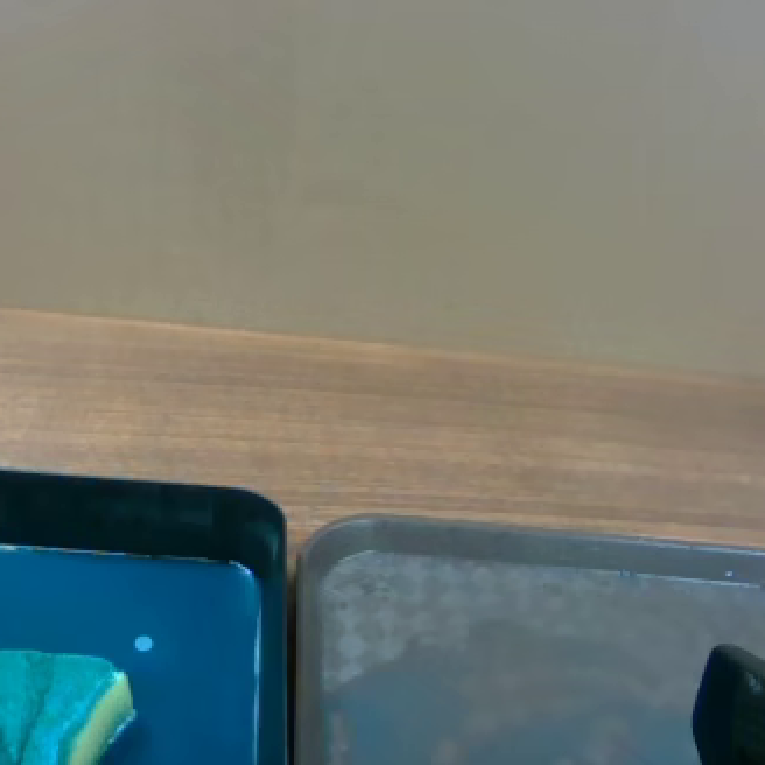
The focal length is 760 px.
**What's the straight-line gap from fingertip to the green sponge?**
About 192 mm from the green sponge.

